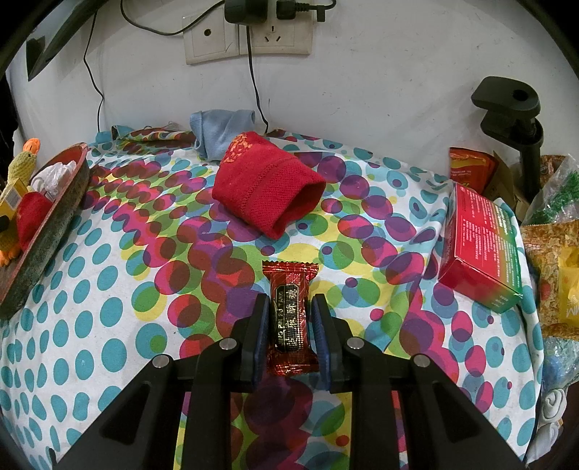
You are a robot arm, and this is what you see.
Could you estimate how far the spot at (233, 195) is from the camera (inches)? Approximately 6.0 in
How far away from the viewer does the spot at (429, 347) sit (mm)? Approximately 107 mm
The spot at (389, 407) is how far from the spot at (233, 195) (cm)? Approximately 15.0 cm
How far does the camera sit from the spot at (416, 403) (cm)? Approximately 4.8 cm
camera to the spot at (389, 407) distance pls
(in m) Approximately 0.045 m
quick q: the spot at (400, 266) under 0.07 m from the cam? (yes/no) No
